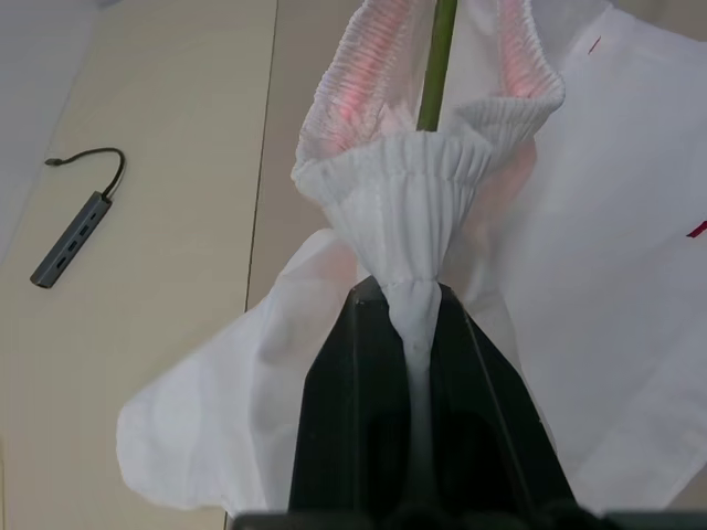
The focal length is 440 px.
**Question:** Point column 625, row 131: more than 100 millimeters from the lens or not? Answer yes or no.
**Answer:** Yes

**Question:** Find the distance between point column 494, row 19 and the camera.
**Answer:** 120 millimeters

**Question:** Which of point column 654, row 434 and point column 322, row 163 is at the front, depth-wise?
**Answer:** Point column 322, row 163

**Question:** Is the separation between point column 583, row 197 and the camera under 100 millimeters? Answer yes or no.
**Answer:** No

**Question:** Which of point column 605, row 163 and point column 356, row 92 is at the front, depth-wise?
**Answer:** Point column 356, row 92

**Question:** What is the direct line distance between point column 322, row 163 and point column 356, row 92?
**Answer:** 50 millimeters

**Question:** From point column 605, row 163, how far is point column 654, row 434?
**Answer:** 137 millimeters

